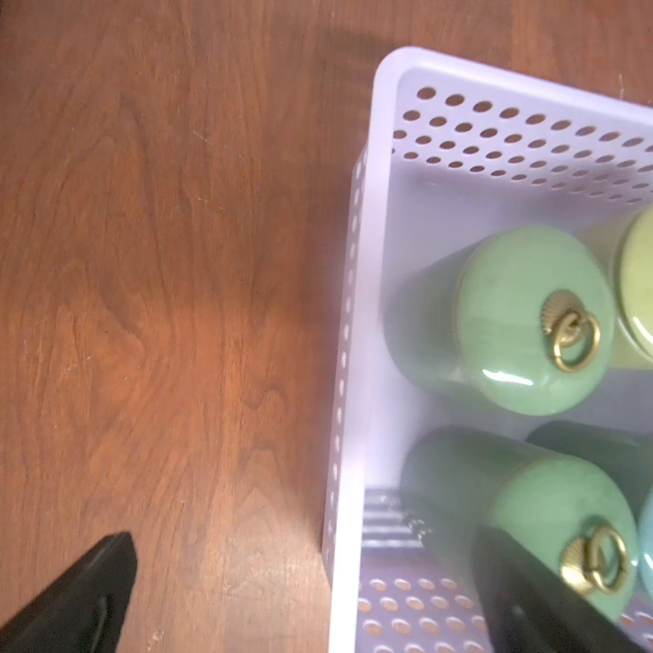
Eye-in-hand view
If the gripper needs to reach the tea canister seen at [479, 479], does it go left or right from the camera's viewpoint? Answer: right
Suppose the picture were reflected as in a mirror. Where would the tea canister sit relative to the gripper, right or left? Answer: left
